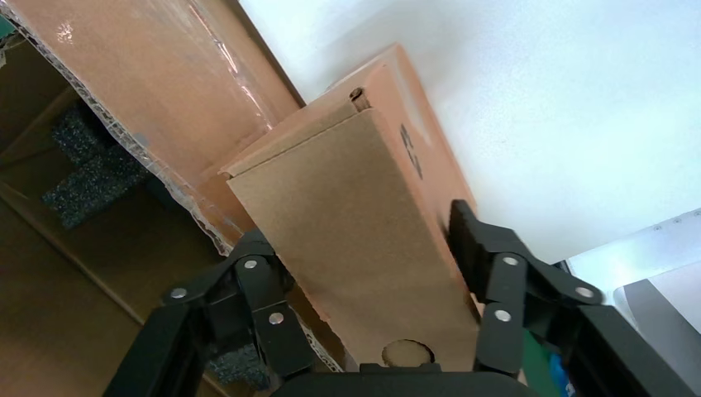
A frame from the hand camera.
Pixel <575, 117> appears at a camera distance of 26 centimetres.
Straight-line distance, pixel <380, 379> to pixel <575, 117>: 27 centimetres.
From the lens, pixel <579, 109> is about 26 centimetres away.
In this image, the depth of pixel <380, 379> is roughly 7 centimetres.
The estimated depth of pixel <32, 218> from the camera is 25 centimetres.
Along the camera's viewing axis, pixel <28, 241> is 24 centimetres out.
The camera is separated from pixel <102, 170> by 22 centimetres.
